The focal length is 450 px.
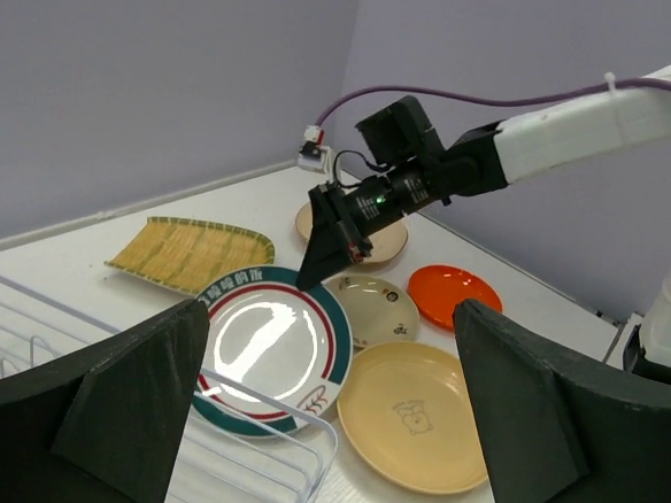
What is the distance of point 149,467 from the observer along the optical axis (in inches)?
4.13

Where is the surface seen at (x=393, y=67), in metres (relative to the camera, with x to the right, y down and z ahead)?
(0.119, -0.376, 0.914)

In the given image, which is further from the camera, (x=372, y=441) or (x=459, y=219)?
(x=459, y=219)

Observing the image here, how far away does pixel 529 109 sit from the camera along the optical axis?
2.497 ft

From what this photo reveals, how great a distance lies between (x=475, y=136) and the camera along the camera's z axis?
442mm

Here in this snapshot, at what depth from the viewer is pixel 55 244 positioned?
660 mm

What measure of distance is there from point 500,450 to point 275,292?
1.481 ft

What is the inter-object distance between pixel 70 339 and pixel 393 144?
0.435 m

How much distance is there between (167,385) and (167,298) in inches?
20.89

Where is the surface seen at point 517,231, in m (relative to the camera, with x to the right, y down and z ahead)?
(0.349, -0.038, 0.850)

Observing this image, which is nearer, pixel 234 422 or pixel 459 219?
pixel 234 422

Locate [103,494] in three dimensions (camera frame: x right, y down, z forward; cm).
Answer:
(-4.4, 4.6, 8.6)

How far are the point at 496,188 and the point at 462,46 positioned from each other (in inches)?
18.86

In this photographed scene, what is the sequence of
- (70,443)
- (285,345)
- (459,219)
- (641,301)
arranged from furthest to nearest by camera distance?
(459,219)
(641,301)
(285,345)
(70,443)

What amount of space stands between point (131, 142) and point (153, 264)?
228 mm

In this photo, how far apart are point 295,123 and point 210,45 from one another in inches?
10.84

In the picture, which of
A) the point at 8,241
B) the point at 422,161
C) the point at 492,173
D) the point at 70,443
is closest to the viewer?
the point at 70,443

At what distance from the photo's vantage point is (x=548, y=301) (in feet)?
2.465

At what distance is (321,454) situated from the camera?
1.523 ft

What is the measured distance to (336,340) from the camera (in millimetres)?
517

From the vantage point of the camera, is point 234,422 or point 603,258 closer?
point 234,422

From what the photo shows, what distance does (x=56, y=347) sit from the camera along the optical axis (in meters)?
0.529

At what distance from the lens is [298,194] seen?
2.948 feet
